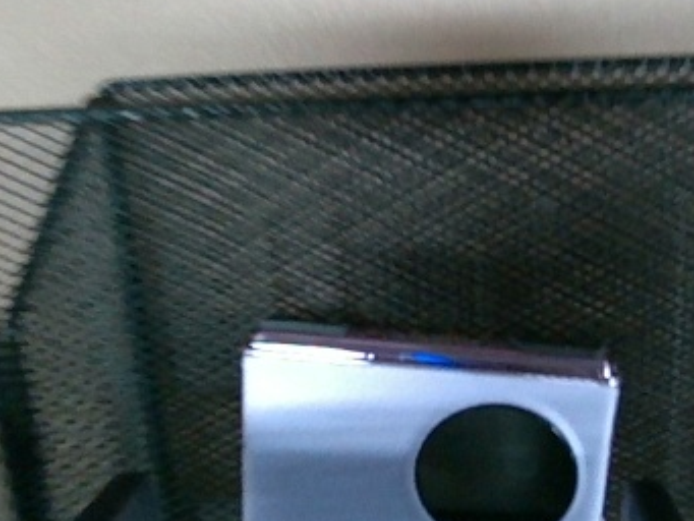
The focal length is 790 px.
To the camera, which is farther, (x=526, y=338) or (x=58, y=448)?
(x=526, y=338)

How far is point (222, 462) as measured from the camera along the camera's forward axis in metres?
0.262

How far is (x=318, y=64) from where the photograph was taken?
0.723ft

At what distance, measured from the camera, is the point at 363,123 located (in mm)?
220

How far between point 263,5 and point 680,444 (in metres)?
0.181

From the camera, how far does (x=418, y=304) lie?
0.235 meters

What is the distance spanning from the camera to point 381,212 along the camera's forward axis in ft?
0.748

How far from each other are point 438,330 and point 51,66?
135 mm

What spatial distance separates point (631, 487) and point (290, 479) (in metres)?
0.067

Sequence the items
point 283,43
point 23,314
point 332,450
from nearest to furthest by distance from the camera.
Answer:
point 332,450
point 23,314
point 283,43

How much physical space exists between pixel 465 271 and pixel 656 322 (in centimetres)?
5.9

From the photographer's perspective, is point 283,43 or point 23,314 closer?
point 23,314

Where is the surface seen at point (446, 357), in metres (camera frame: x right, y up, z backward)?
(0.020, -0.019, -0.153)

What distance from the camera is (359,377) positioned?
0.156 meters

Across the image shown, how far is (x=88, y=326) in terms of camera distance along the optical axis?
228 mm

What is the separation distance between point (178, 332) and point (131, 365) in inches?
0.65

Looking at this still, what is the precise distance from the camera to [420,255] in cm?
23.0

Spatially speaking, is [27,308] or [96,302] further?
[96,302]

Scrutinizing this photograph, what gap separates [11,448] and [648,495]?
139 millimetres

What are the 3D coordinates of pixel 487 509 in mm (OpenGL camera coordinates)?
(28, -50, -160)

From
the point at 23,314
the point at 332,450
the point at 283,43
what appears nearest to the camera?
the point at 332,450

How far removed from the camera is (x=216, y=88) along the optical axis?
22.4 centimetres

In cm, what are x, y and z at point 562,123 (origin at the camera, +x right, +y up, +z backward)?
(6.0, 3.8, -21.2)
